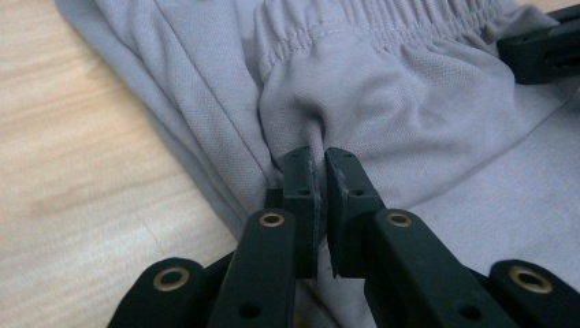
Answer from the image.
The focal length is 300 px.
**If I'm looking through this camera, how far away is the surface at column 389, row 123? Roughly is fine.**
Approximately 0.10 meters

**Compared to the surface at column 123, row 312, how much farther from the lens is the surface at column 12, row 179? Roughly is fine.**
Approximately 0.06 meters

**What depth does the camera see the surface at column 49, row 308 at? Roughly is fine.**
Approximately 0.09 meters

